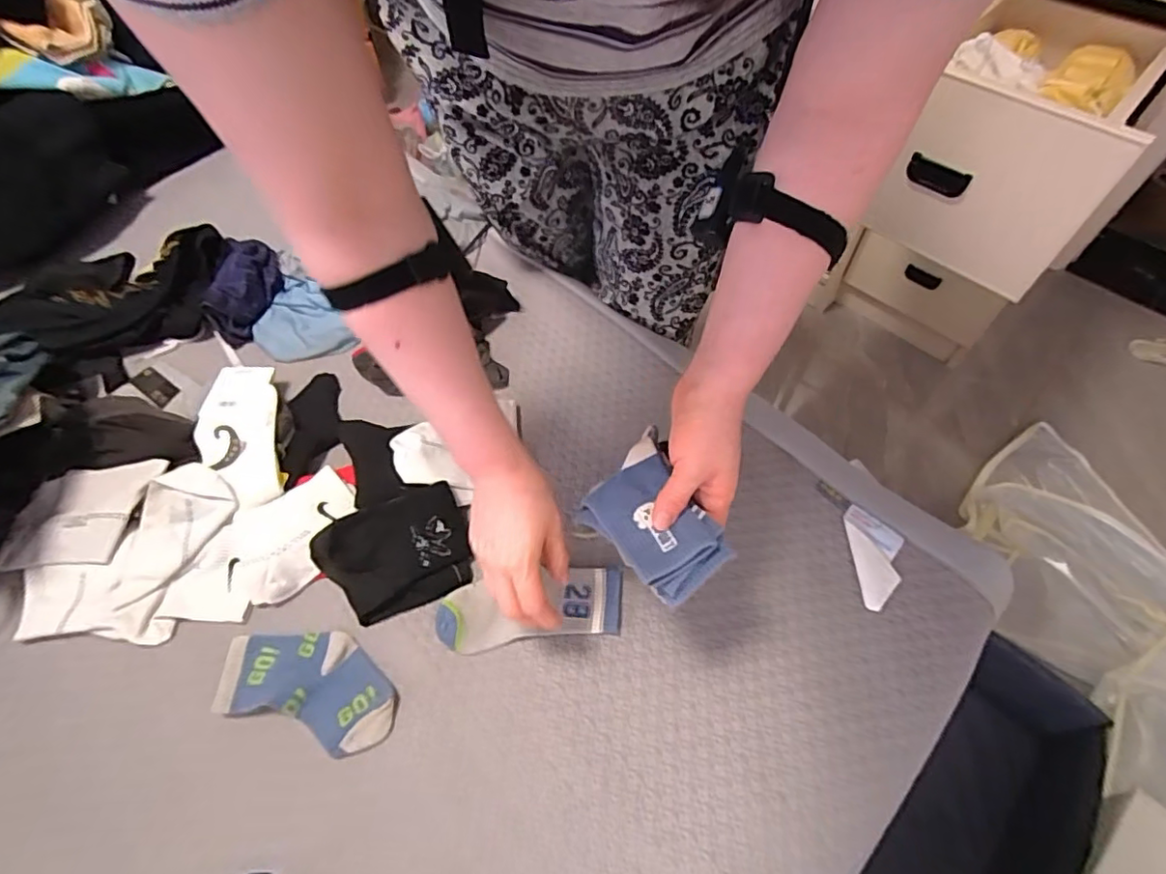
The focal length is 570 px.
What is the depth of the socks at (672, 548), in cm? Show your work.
Opposite edges: (614, 473), (715, 573)
True size ≈ 11.3 cm
Apparent size = √((715 - 614)² + (573 - 473)²) = 142 px
Depth = focal length × true size / apparent size = 570 × 11.3 / 142 = 45.4 cm
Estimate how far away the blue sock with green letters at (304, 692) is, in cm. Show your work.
Opposite edges: (215, 695), (397, 693)
True size ≈ 16.4 cm
Apparent size = √((397 - 215)² + (695 - 693)²) = 182 px
Depth = focal length × true size / apparent size = 570 × 16.4 / 182 = 51.4 cm
